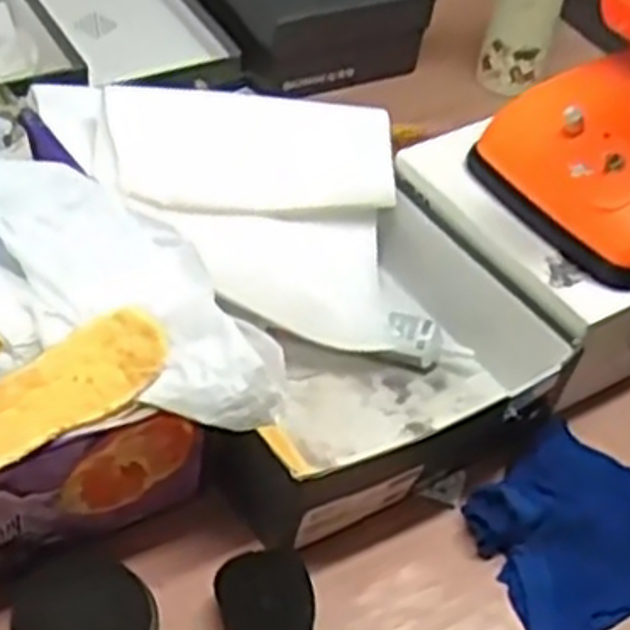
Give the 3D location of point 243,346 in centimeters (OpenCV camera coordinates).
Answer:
(-4.4, 1.9, 67.0)

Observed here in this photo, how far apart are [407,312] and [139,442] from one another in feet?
1.048

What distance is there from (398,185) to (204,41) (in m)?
0.364

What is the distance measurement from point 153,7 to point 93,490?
0.719m

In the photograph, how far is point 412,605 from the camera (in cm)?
75.6

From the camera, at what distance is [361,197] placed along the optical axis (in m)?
0.922

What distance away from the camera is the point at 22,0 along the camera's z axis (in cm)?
110.9

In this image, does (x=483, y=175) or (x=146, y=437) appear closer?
(x=146, y=437)

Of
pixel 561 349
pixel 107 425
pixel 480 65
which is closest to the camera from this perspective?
pixel 107 425

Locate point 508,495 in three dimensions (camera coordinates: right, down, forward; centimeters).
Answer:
(13.8, 13.0, 79.2)

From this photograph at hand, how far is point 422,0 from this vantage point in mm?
1136

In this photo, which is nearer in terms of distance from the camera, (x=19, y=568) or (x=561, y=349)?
(x=19, y=568)

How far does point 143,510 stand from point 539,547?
0.920ft

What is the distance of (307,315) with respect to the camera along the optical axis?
2.829 ft

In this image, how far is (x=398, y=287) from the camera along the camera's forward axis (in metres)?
0.949

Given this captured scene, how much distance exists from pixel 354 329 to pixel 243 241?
113mm

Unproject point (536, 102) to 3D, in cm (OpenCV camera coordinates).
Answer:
(16.8, -16.1, 89.0)

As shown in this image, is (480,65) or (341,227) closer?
(341,227)

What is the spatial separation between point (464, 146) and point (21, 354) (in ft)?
1.327

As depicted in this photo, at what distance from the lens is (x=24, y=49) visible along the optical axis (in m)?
1.087

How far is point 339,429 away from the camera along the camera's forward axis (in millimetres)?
831

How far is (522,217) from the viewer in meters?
0.858

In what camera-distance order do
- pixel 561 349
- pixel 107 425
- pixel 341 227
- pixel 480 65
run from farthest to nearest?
pixel 480 65 > pixel 341 227 > pixel 561 349 > pixel 107 425
